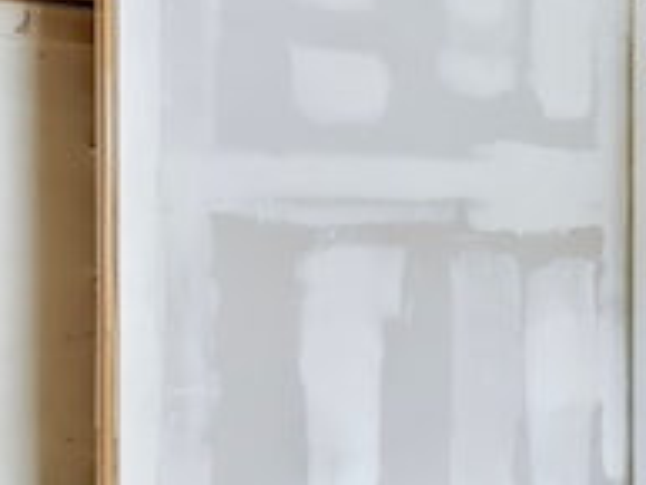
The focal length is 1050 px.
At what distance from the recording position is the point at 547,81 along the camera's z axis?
311 cm

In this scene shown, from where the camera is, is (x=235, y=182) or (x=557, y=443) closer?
(x=235, y=182)

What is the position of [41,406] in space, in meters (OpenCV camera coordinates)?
(-0.69, 0.42, 3.03)

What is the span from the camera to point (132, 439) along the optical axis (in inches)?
101

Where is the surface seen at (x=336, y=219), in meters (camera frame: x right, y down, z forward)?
(0.05, -0.06, 2.80)

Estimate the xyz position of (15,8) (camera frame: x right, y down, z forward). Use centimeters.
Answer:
(-74, -60, 293)

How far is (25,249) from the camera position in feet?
9.81

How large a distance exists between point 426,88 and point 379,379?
805mm

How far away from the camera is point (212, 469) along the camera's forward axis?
2.68 m

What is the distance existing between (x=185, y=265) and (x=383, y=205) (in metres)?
0.54

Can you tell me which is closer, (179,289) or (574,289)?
(179,289)

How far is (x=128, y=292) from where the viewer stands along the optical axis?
2570 millimetres

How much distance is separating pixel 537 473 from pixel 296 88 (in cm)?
135

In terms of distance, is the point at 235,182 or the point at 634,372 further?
the point at 634,372

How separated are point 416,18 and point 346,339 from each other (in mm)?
890

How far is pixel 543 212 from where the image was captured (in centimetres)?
312

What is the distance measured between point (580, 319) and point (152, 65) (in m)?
1.47

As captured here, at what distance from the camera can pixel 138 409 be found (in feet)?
8.47

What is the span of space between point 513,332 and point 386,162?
0.65m

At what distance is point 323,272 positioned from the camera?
9.15 feet

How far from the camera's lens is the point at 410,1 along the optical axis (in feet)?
9.43
